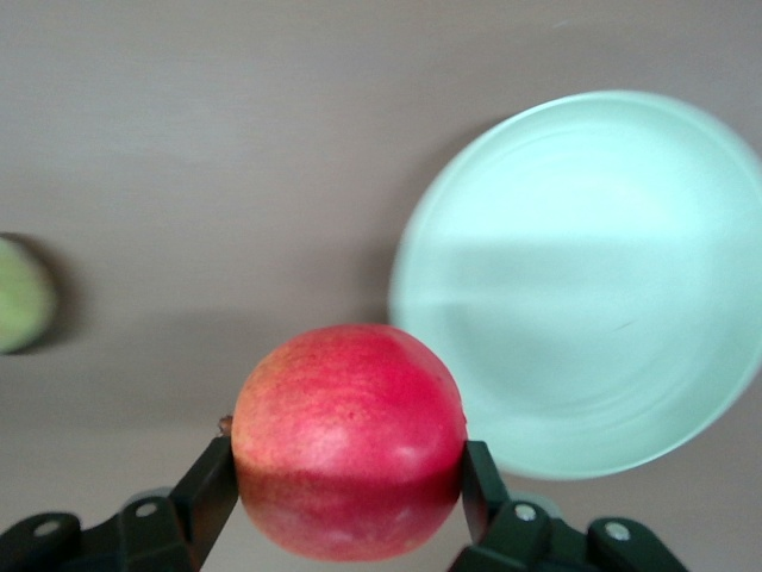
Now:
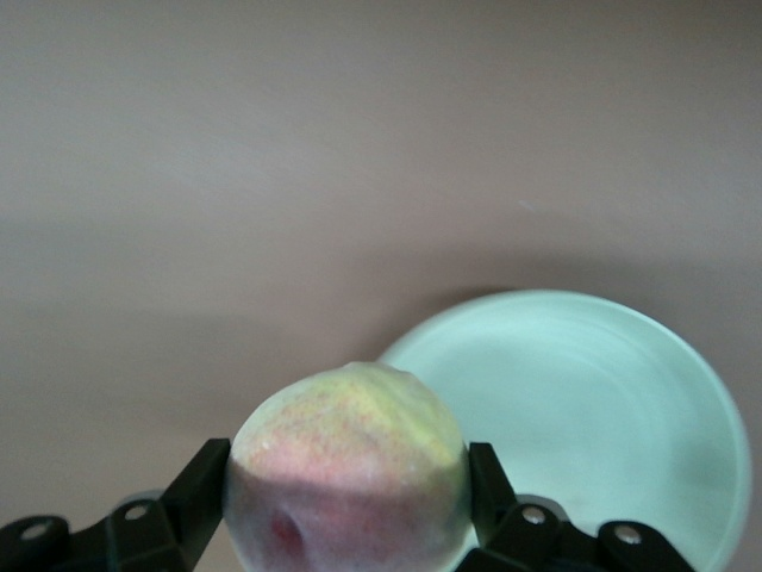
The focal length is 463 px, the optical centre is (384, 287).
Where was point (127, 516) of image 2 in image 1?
on the gripper
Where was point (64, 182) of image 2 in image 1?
[67, 34]
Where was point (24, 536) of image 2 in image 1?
on the gripper
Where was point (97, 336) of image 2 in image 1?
[120, 206]
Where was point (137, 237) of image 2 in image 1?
[156, 91]
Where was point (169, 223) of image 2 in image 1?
[190, 72]
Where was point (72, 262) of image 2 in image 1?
[84, 126]
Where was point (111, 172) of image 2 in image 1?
[120, 18]
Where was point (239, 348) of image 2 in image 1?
[276, 204]
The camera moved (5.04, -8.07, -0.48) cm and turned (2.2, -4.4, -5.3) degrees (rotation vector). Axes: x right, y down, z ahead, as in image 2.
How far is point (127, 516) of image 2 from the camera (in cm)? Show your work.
In image 1: it moves with the camera, so can't triangulate
Depth by eye ≈ 10.6 cm
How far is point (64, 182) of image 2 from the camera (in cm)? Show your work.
In image 1: (67, 34)
Lens distortion: small
Without the rotation = (67, 34) rotated by (-2.2, 4.4, 5.3) degrees = (144, 43)
Disparity in y = 43 − 182 = -139 px
Pixels from centre = 43 − 287 = -244 px
Depth = (focal length × move down − pixels from centre × move ahead) ÷ disparity = (463 × (-8.07) − (-244) × (-0.48)) ÷ (-139) = (-3736.41 − 117.12) ÷ (-139) = -3853.53 ÷ (-139) = 27.7 cm
